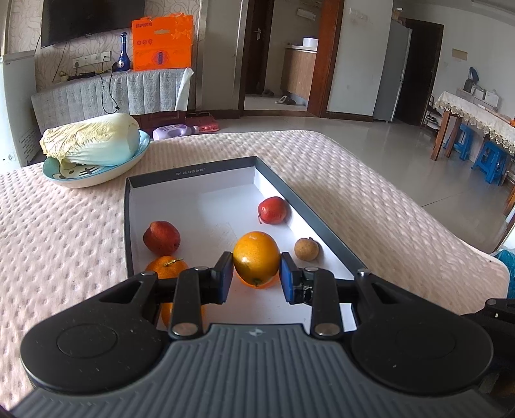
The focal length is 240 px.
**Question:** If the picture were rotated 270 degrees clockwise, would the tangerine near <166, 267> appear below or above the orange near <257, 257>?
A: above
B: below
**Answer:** B: below

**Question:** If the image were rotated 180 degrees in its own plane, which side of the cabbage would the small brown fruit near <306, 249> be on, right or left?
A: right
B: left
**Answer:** B: left

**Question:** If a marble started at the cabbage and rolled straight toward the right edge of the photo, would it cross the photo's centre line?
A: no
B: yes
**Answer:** B: yes

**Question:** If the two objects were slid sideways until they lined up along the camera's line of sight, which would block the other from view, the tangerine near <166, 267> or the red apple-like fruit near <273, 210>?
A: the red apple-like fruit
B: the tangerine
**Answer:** B: the tangerine

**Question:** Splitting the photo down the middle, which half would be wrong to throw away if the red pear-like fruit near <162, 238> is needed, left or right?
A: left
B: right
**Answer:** A: left

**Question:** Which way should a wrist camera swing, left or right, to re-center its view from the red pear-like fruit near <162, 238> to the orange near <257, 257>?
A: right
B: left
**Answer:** A: right

